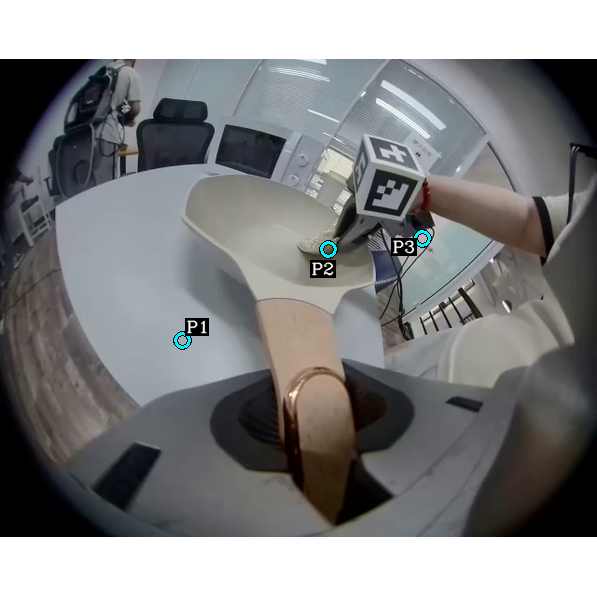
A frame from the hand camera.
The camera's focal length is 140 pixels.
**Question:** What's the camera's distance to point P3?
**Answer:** 1.776 meters, roughly.

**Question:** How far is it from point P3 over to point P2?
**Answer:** It's about 2.431 meters.

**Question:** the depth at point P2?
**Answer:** The camera is 0.267 meters from point P2.

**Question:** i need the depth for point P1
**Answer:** About 0.112 meters from the camera.

